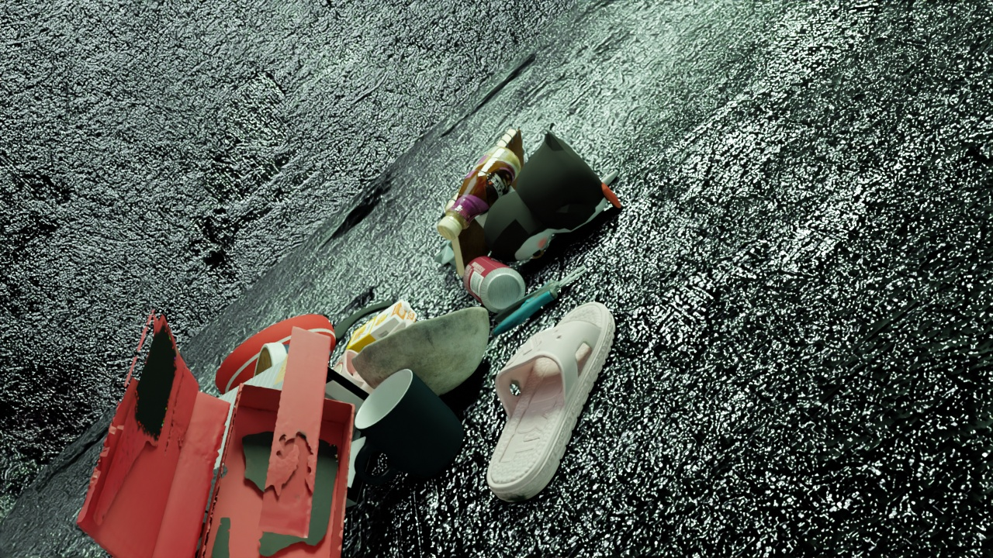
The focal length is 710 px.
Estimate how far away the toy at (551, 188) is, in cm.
100.8
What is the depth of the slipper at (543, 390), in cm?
70.3
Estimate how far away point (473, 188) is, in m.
1.024
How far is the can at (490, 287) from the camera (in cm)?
100.0
